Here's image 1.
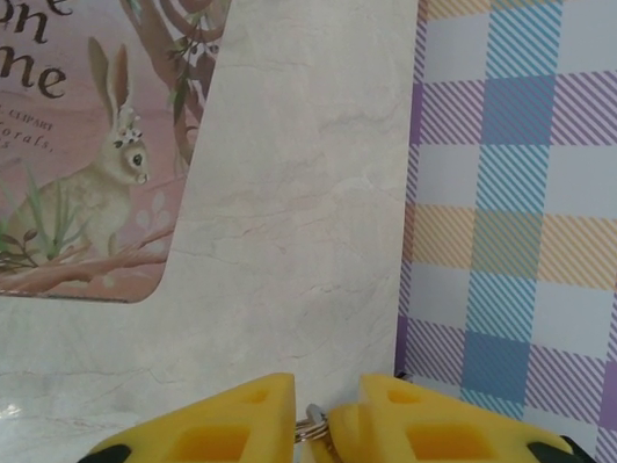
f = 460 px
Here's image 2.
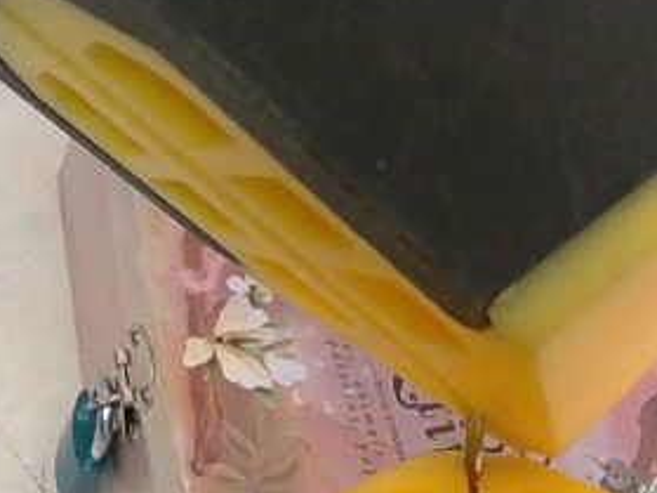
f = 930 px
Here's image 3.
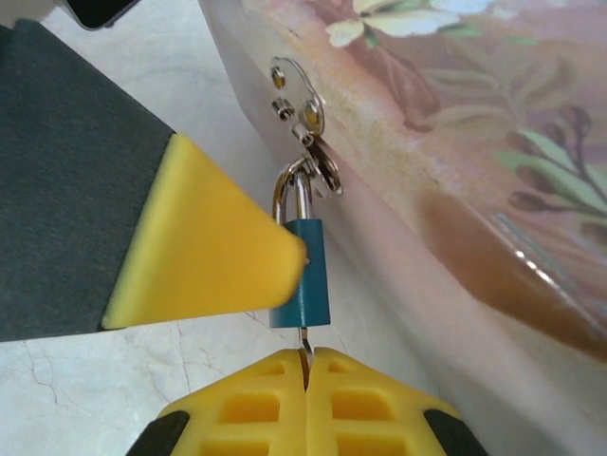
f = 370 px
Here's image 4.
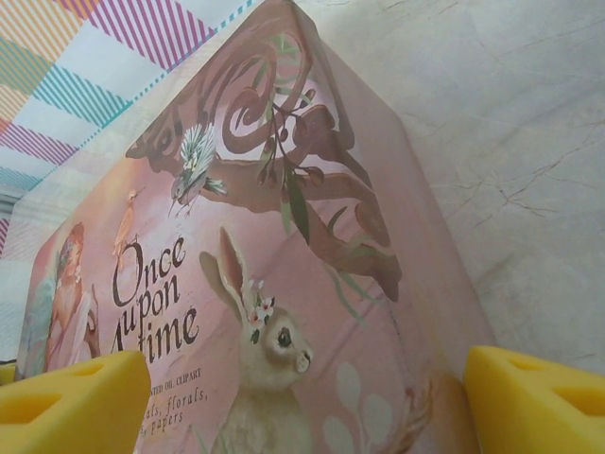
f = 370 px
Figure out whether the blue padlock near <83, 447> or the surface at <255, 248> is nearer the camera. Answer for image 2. The surface at <255, 248>.
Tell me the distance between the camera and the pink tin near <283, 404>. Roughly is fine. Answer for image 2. 24 centimetres.
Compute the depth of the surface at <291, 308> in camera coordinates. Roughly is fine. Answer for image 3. 9 centimetres.
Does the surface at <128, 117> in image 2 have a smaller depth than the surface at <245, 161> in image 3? Yes.
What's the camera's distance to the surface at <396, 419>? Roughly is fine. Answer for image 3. 6 centimetres.
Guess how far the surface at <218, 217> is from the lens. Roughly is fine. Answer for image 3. 7 centimetres.
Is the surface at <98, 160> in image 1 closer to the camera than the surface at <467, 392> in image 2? No.
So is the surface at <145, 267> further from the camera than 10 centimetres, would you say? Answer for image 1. Yes.
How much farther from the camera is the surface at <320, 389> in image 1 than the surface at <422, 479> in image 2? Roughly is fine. 40 centimetres.
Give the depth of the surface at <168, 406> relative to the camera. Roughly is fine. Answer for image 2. 23 centimetres.
